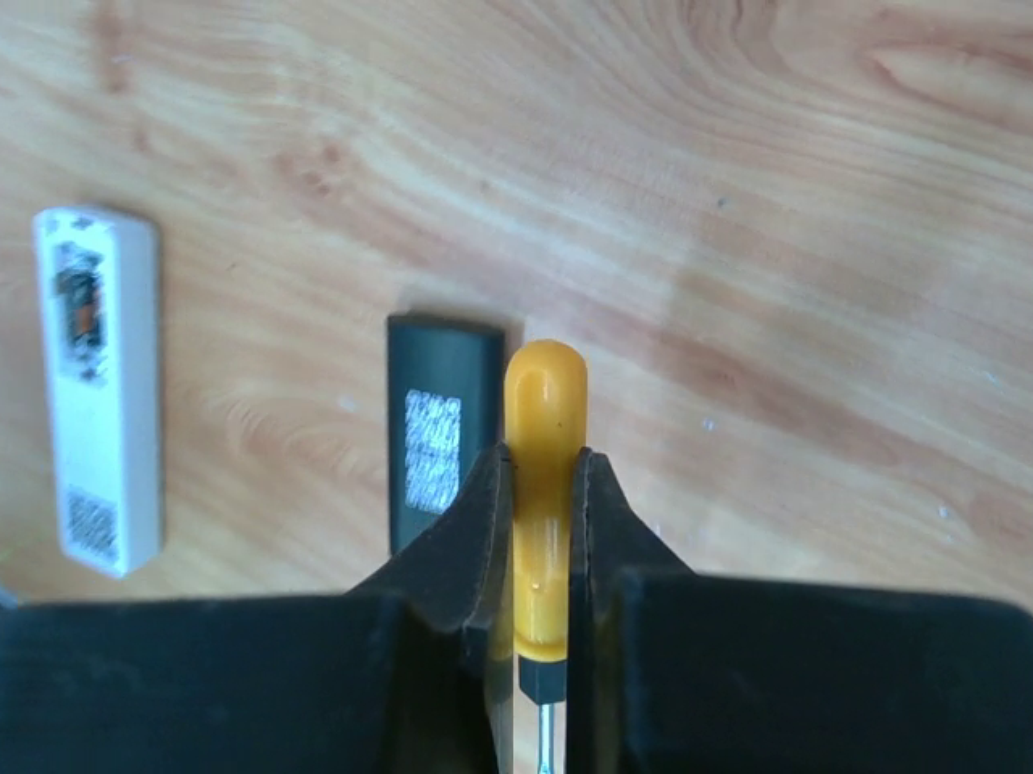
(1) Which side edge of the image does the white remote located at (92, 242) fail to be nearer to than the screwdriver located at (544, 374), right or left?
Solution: right
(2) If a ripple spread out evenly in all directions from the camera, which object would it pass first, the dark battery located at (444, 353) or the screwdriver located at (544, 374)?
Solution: the screwdriver
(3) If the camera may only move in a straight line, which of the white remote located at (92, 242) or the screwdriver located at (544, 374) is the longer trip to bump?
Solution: the white remote
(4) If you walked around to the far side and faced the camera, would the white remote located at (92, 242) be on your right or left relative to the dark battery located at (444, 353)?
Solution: right
